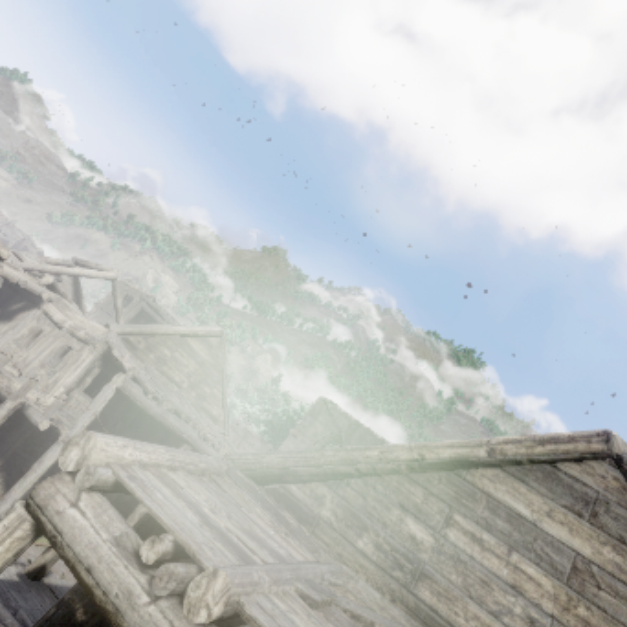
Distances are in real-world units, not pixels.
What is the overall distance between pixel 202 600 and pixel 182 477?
224 cm

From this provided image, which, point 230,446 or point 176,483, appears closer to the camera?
point 176,483

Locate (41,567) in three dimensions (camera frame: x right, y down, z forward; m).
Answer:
(-4.19, 3.94, 10.28)

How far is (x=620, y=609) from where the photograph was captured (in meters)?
6.13

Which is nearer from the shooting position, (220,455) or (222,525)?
(222,525)

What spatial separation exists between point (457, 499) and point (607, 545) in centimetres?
174

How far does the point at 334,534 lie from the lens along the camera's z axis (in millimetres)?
7773

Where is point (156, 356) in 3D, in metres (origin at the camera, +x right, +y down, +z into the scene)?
(-6.07, 1.61, 24.58)

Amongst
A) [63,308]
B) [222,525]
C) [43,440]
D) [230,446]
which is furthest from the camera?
[230,446]

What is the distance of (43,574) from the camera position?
10379 millimetres

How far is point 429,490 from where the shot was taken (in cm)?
755

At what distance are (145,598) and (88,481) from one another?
4.71 feet

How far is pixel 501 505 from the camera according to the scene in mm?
7112

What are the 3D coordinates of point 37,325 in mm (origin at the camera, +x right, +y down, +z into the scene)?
(-10607, 332, 24551)

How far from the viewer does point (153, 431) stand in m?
24.9

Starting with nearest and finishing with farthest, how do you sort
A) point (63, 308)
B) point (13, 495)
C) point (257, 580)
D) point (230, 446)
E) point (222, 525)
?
point (257, 580)
point (222, 525)
point (13, 495)
point (63, 308)
point (230, 446)

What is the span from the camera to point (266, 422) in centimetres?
4714

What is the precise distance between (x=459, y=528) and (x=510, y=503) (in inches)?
27.1

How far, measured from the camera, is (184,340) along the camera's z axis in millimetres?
25204

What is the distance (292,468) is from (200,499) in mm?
1594

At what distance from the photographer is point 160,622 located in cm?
531

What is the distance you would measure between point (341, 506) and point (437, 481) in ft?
4.25

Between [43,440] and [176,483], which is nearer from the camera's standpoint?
[176,483]
